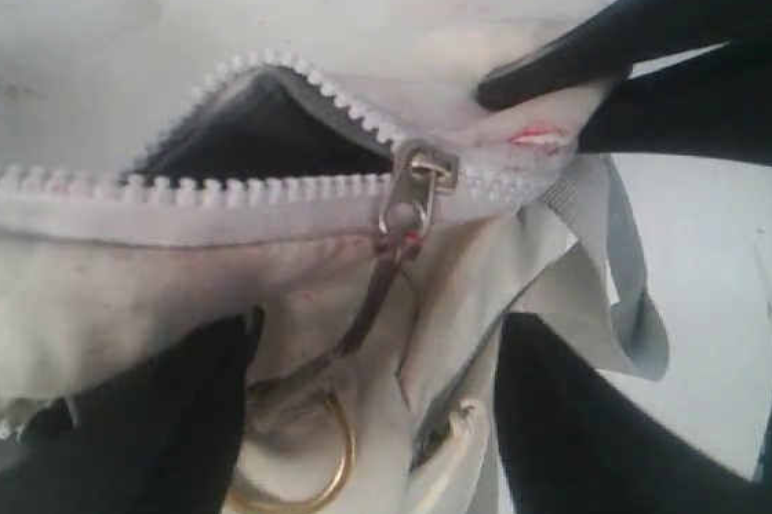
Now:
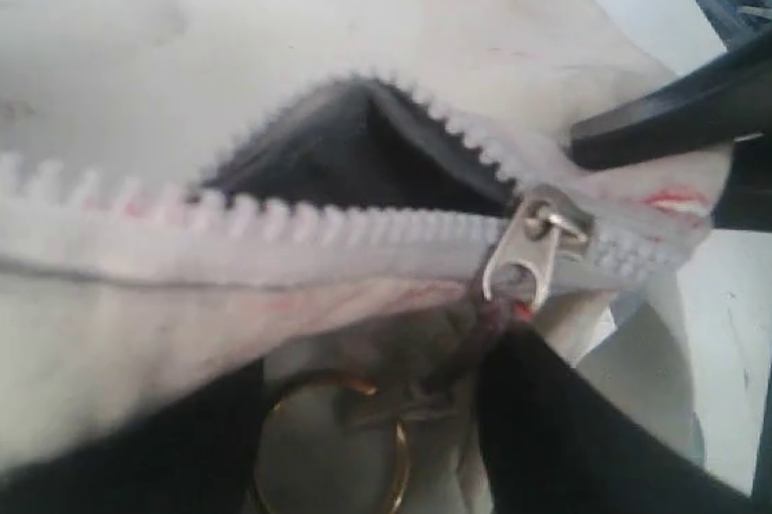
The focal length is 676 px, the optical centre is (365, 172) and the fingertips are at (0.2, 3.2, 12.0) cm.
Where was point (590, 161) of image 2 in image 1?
[494, 104]
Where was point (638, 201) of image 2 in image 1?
[504, 140]
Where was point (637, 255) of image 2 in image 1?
[501, 184]
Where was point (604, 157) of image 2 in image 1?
[506, 98]
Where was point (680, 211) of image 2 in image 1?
[537, 143]
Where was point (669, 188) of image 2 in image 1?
[531, 125]
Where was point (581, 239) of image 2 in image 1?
[448, 177]
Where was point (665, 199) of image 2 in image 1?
[524, 135]
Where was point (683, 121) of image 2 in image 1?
[553, 65]
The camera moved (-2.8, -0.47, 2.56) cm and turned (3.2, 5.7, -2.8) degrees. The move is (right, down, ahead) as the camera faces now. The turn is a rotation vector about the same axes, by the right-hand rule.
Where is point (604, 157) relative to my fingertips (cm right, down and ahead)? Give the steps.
In image 1: (506, 98)
Lens distortion: small
With the camera's turn undone = (506, 98) rotated by (-3.2, -5.7, 2.8) degrees = (439, 142)
Disparity in x = 439 - 604 = -165 px
Pixels from centre = 439 - 365 = 74 px
Depth = (focal length * move right - pixels from centre * move ahead) / disparity = (676 * (-2.8) - 74 * 2.56) / (-165) = (-1892.8 - 189.44) / (-165) = -2082.24 / (-165) = 12.6 cm
Right of the camera = (x - centre x) * depth / focal length = (604 - 365) * 12.6 / 676 = 4.5 cm
Down from the camera = (y - centre y) * depth / focal length = (157 - 172) * 12.6 / 676 = -0.3 cm
Offset = (right, down, depth) - fingertips = (4.5, -0.3, 12.6) - (0.2, 3.2, 12.0) = (4.3, -3.5, 0.6) cm
If I closed now, would that point be between the fingertips? no
